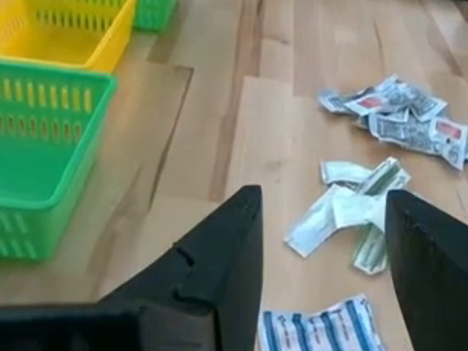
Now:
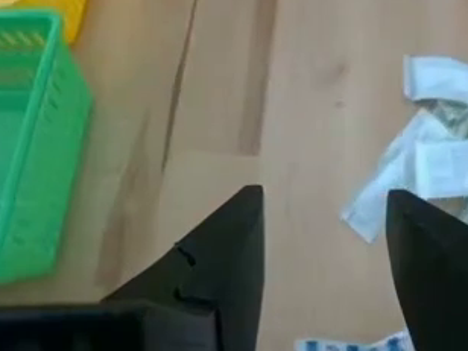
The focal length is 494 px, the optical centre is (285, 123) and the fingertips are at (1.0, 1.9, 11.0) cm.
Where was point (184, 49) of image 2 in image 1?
[169, 140]
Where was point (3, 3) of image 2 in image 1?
[74, 67]
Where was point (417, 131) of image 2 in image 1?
[332, 194]
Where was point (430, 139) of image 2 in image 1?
[342, 197]
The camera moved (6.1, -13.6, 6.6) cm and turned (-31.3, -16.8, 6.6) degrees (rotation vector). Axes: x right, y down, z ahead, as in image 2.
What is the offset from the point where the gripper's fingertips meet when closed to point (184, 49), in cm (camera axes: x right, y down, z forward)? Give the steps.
Same point in image 1: (169, 140)
Lens distortion: small
Without the rotation = (169, 140) rotated by (31.3, 16.8, -6.6) degrees = (300, -146)
Shift in y = -146 − 49 = -195 px
Pixels from centre = -146 − 123 = -269 px
Depth = (focal length × move down − pixels from centre × move ahead) ÷ shift = (494 × (-13.6) − (-269) × 6.6) ÷ (-195) = (-6718.4 − (-1775.4)) ÷ (-195) = -4943 ÷ (-195) = 25.3 cm
Right of the camera = (x − centre x) × depth ÷ focal length = (184 − 285) × 25.3 ÷ 494 = -5.2 cm
Down from the camera = (y − centre y) × depth ÷ focal length = (49 − 123) × 25.3 ÷ 494 = -3.8 cm
From the fingertips = (right, down, depth) − fingertips = (-5.2, -3.8, 25.3) − (1.0, 1.9, 11.0) = (-6.2, -5.7, 14.3) cm
Is that point where the fingertips would close? no
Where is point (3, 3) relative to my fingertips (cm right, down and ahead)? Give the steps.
Same point in image 1: (74, 67)
Lens distortion: small
Without the rotation = (74, 67) rotated by (31.3, 16.8, -6.6) degrees = (183, -217)
Shift in y = -217 − 3 = -220 px
Pixels from centre = -217 − 123 = -340 px
Depth = (focal length × move down − pixels from centre × move ahead) ÷ shift = (494 × (-13.6) − (-340) × 6.6) ÷ (-220) = (-6718.4 − (-2244)) ÷ (-220) = -4474.4 ÷ (-220) = 20.3 cm
Right of the camera = (x − centre x) × depth ÷ focal length = (3 − 285) × 20.3 ÷ 494 = -11.6 cm
Down from the camera = (y − centre y) × depth ÷ focal length = (3 − 123) × 20.3 ÷ 494 = -4.9 cm
From the fingertips = (right, down, depth) − fingertips = (-11.6, -4.9, 20.3) − (1.0, 1.9, 11.0) = (-12.6, -6.8, 9.3) cm
Is that point where the fingertips would close? no
